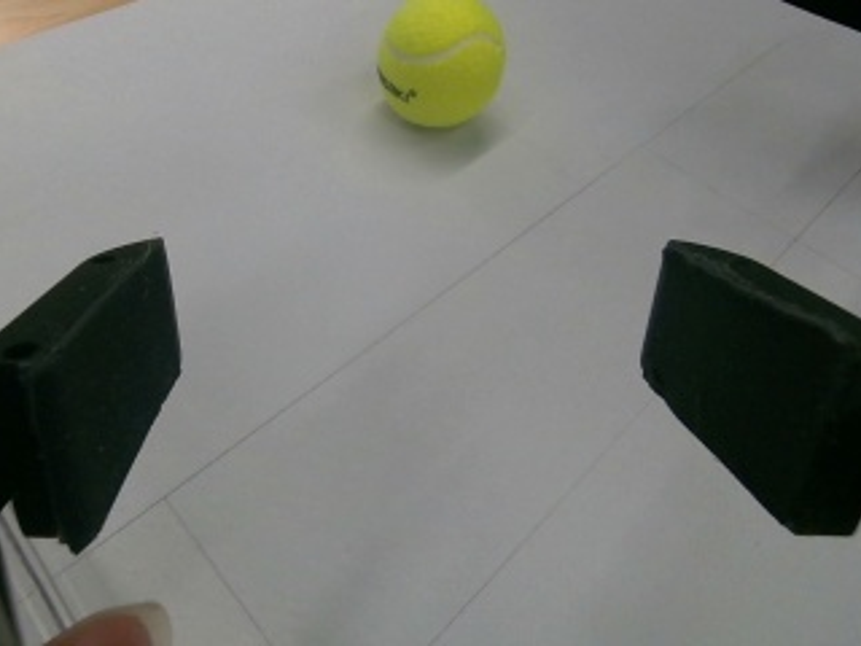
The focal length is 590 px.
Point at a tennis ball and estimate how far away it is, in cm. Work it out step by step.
Location: (442, 39)
Opposite edges: (380, 63), (504, 63)
Span in the image = 504 - 380 = 124 px
Actual span: about 6.1 cm
Distance from the camera = focal length * actual span / span in the image = 590 * 6.1 / 124 = 29.0 cm
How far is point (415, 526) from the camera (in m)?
0.20
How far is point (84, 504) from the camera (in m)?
0.07
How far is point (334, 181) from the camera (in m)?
0.29
